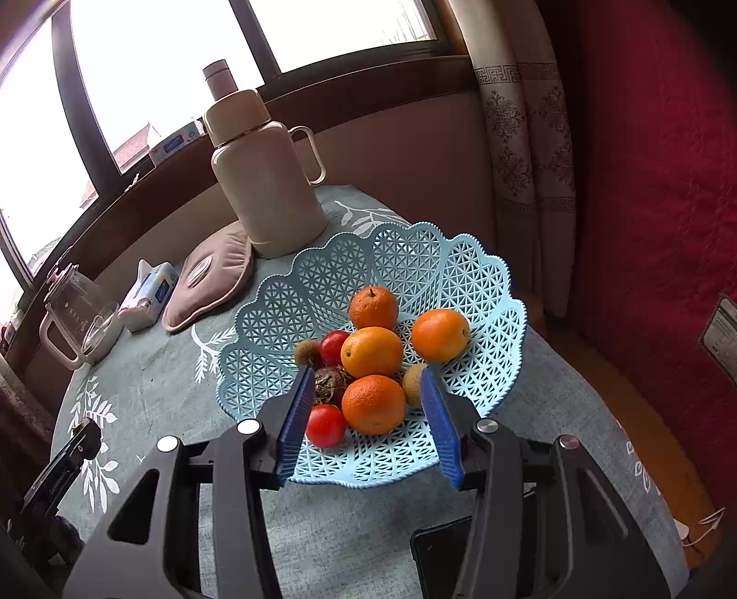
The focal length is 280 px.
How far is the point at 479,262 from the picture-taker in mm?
195

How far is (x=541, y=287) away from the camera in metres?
0.88

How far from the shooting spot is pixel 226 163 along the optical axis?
0.31m

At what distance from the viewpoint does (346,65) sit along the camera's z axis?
55.1 cm

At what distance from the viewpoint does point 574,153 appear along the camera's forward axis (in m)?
0.58

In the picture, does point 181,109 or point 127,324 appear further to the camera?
point 181,109

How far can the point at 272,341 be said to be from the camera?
23.6cm

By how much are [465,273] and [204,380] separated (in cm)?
27.3

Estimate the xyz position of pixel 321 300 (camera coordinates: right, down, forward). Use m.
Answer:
(-0.041, -0.002, 0.265)

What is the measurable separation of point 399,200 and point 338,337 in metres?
0.60

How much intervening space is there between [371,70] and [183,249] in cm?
61.0

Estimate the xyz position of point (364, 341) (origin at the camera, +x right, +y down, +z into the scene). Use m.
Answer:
(-0.001, 0.025, 0.182)

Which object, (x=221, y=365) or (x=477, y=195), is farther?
(x=477, y=195)

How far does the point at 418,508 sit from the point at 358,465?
1.81 inches

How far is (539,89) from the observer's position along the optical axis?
468 mm

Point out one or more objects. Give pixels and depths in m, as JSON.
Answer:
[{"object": "basket", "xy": [442, 262], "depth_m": 0.227}]

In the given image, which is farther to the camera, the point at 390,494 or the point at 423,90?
the point at 423,90

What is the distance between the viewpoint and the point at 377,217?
0.38 m
